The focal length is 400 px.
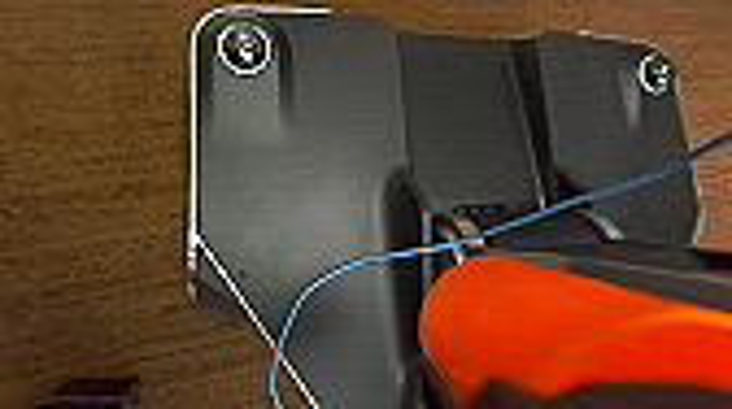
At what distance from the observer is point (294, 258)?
39.8 centimetres

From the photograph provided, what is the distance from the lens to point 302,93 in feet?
1.416

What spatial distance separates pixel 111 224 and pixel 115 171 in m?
0.075

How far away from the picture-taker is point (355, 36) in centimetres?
45.4

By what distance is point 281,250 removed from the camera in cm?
39.7

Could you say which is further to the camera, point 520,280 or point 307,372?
point 307,372

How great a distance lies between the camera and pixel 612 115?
527 mm

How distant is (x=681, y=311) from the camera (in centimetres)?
12.8

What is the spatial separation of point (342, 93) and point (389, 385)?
12.29 inches

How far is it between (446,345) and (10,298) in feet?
2.063

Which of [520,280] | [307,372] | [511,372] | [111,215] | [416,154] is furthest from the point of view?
[111,215]

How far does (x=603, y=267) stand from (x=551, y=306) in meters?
0.109

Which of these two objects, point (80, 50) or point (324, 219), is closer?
point (324, 219)

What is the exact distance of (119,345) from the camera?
1.874ft

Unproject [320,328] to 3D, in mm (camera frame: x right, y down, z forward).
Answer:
(-45, 122, 390)

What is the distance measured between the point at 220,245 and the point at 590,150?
464 mm

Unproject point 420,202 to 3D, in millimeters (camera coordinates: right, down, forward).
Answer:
(55, -2, 396)

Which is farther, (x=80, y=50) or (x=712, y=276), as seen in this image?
(x=80, y=50)

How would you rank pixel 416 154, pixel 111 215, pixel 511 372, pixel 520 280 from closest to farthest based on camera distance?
1. pixel 511 372
2. pixel 520 280
3. pixel 416 154
4. pixel 111 215

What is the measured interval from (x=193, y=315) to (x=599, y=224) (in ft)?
1.741

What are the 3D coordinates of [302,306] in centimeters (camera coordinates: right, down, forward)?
(-6.2, 10.1, 39.2)

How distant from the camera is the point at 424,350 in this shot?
199 mm

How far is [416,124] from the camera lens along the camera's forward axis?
493mm
